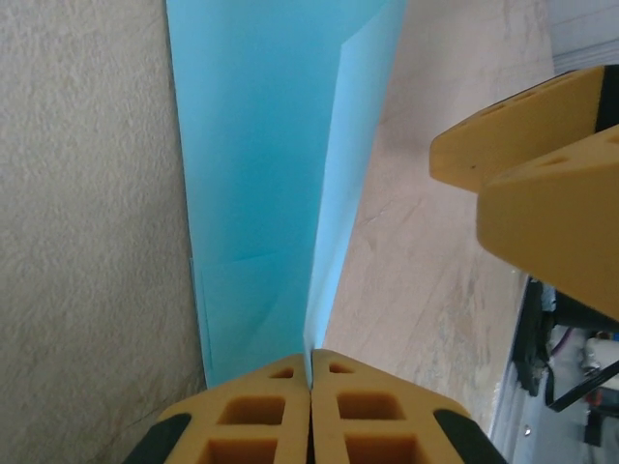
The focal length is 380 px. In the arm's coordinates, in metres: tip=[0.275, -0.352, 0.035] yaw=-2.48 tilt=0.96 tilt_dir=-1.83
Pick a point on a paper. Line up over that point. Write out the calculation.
Paper: pixel (256, 175)
Spot straight below the gripper: (258, 353)
Gap right in the image: about -0.006 m
Gap up in the image: about 0.049 m
Image right, in the arm's axes = (cos(yaw), sin(yaw)) = (cos(-2.48), sin(-2.48)) = (-0.789, -0.614)
Image up, in the arm's axes = (-sin(yaw), cos(yaw)) = (0.614, -0.789)
Move = gap right * image right + gap up * image up = -0.006 * (-0.789, -0.614) + 0.049 * (0.614, -0.789) = (0.035, -0.035) m
New position = tip + move = (0.275, -0.352) + (0.035, -0.035) = (0.310, -0.387) m
Length of the move = sqrt(0.035^2 + (-0.035)^2) = 0.049 m
Lined up before the move (within 0.02 m)? 0.049 >= 0.02, so no
